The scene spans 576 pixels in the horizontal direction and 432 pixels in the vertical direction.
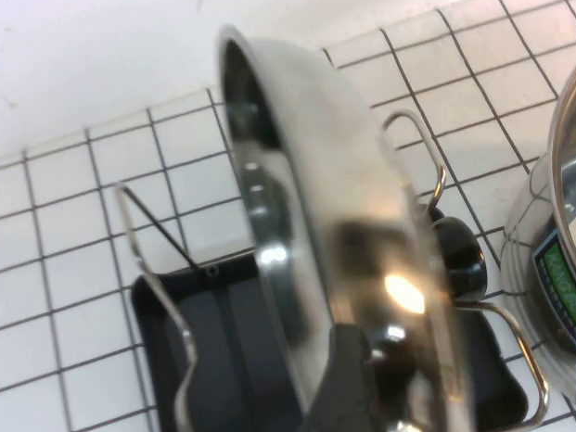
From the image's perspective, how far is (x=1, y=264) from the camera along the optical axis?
1.296ft

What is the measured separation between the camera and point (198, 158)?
41.7 centimetres

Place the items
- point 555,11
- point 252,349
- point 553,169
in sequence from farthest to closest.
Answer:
point 555,11, point 252,349, point 553,169

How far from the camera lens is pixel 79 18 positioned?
1.226 feet

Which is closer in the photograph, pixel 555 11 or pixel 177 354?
pixel 177 354

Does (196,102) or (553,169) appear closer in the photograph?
(553,169)

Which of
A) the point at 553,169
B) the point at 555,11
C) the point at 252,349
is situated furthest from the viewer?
the point at 555,11

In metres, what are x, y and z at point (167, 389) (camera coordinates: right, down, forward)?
(-0.073, 0.105, 0.336)

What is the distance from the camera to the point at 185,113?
17.05 inches

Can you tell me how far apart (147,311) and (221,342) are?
52 millimetres

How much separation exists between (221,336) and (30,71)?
22.8cm

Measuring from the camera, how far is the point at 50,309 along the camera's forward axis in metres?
0.378

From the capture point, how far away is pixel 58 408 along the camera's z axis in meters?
0.349

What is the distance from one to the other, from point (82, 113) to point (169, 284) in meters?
0.165

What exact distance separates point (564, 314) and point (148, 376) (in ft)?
0.797

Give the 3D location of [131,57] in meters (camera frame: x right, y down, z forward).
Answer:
(-0.115, -0.117, 0.412)

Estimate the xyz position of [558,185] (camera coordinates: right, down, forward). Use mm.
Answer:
(118, -13, 244)

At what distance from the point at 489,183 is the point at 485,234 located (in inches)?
1.54

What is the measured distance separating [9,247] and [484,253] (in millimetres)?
331

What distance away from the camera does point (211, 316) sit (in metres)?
0.365

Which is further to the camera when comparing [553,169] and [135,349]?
[135,349]

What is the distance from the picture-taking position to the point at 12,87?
1.300 feet

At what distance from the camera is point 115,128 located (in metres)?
0.437
